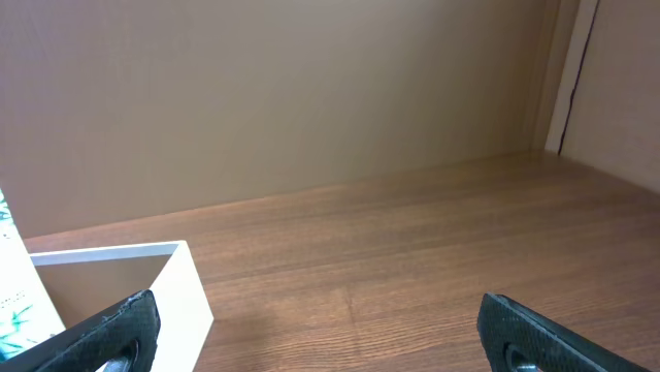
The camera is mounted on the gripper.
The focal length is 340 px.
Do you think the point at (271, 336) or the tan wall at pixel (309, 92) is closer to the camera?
The point at (271, 336)
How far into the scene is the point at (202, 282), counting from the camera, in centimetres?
42 cm
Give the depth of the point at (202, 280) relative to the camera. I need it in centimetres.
42 cm
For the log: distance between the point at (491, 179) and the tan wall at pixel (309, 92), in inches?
14 in
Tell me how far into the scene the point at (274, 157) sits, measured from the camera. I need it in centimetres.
60 cm
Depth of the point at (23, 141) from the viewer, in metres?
0.52 m
